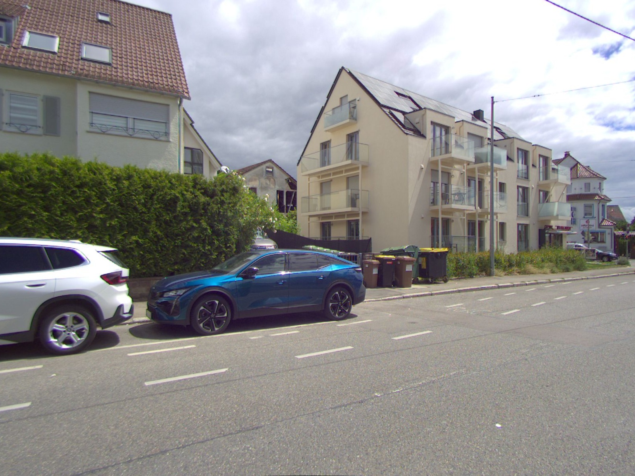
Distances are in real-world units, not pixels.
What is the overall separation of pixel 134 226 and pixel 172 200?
3.81ft

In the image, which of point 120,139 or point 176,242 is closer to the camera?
point 176,242

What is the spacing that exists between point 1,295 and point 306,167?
73.9 ft

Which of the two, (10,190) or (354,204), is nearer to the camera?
(10,190)

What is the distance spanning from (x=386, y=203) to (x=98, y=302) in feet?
62.3

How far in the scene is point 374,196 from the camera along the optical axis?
2379cm

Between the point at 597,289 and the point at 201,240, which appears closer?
the point at 201,240

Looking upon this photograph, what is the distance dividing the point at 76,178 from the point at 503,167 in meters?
27.7

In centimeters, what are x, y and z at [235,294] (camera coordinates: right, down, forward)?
(-150, 100, 712)

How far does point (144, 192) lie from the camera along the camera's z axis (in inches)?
385

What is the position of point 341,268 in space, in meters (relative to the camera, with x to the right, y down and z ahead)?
(0.52, 0.64, 8.59)

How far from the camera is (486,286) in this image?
1440cm

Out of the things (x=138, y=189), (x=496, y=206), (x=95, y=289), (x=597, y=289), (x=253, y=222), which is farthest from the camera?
(x=496, y=206)

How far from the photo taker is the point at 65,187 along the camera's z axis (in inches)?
349

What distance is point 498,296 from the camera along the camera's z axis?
1175cm

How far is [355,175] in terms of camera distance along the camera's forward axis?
25460mm

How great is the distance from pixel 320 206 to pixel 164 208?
18634 millimetres

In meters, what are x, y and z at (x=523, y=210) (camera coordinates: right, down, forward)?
(16.20, -2.08, 31.02)

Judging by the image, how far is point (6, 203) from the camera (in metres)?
8.28

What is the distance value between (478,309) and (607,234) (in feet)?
176

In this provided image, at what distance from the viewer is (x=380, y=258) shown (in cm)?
1358

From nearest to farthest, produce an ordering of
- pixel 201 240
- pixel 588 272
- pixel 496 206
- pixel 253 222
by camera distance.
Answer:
1. pixel 201 240
2. pixel 253 222
3. pixel 588 272
4. pixel 496 206

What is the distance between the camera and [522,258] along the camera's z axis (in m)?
21.2
